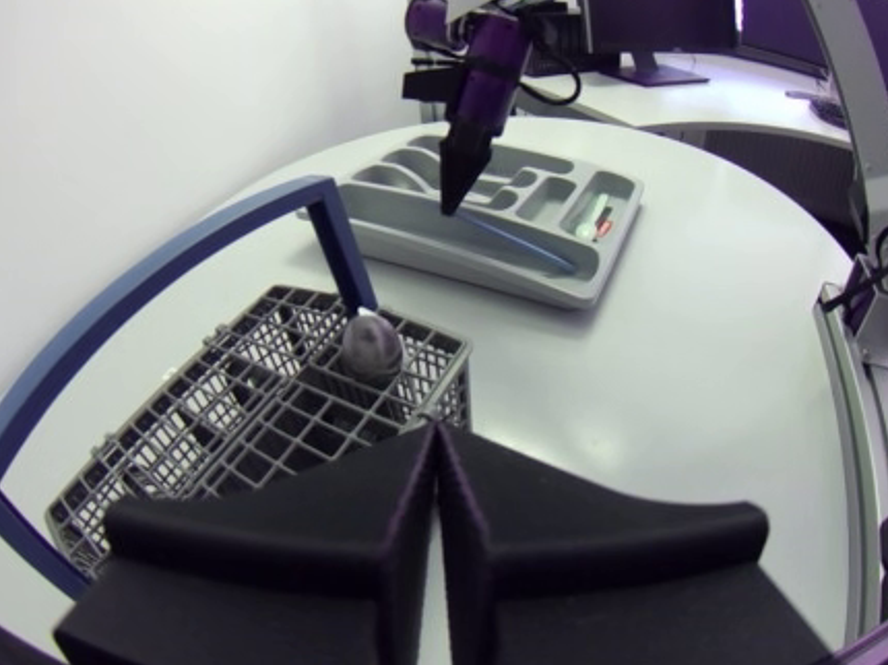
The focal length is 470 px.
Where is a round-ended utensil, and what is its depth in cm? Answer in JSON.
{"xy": [368, 345], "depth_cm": 22.4}
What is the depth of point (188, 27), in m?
0.590
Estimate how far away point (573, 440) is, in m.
0.322
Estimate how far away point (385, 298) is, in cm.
47.7
